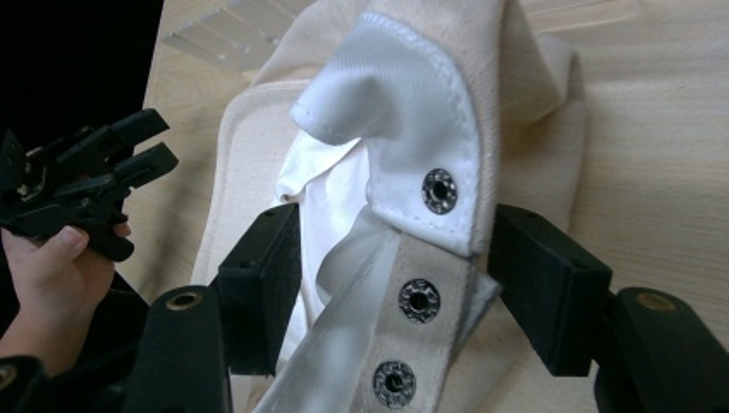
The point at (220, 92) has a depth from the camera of 35.5 cm.
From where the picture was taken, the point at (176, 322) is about 6.1 cm away.
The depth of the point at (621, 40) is 13.3 cm.
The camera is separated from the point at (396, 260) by 8.6 cm.
